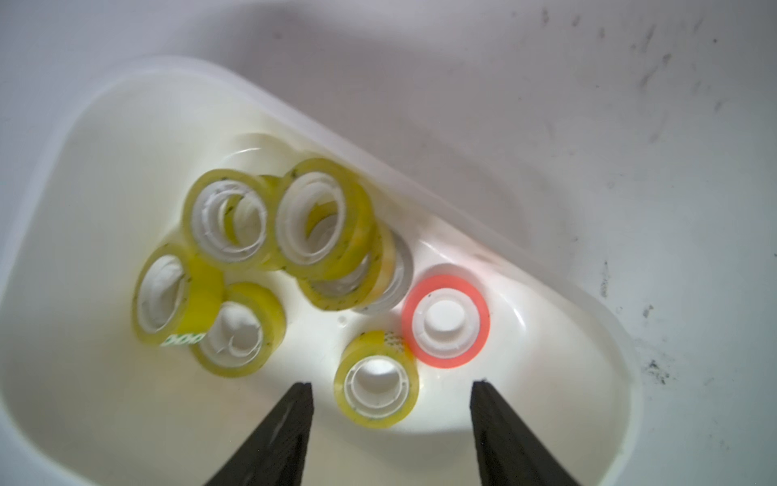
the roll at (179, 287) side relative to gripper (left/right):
left
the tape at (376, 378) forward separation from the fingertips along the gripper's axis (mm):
54
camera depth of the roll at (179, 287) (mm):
151
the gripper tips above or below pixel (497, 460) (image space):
above
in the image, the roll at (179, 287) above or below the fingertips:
above
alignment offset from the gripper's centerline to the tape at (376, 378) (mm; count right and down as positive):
-9, 61
